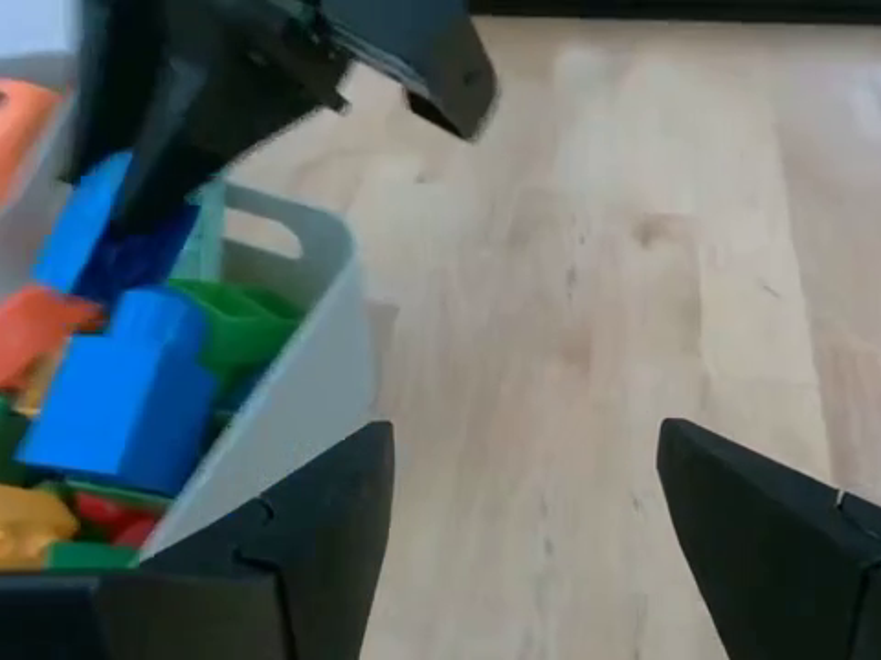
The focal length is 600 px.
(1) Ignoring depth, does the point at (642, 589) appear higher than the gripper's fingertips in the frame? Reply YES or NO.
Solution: NO.
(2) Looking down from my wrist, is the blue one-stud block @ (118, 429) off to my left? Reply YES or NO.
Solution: YES.
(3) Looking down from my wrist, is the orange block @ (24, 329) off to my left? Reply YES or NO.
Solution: YES.
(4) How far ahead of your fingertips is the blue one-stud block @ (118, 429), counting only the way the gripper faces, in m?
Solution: About 0.04m.
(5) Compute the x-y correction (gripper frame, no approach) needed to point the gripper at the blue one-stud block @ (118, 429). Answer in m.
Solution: Left: 0.10m / down: 0.02m.
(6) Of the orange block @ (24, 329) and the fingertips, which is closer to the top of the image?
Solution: The orange block @ (24, 329).
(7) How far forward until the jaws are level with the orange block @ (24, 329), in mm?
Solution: About 98mm.
